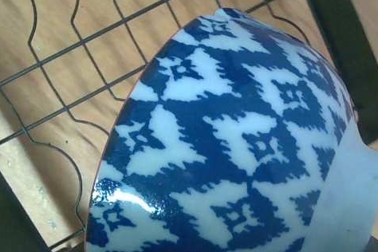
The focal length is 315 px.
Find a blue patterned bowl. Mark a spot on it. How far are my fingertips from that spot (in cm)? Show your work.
Where the fingertips would meet: pixel (228, 245), depth ≈ 9.5 cm
Blue patterned bowl: pixel (228, 192), depth ≈ 6.4 cm
Forward = object depth - fingertip depth = 6.4 - 9.5 = -3.1 cm
Right of the fingertips ≈ 0.0 cm
Down from the fingertips ≈ -2.2 cm
Distance = √(forward² + right² + down²) = √((-3.1)² + 0.0² + (-2.2)²) = 3.8 cm
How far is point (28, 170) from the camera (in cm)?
26.0
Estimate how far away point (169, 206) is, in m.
0.064
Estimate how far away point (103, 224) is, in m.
0.066
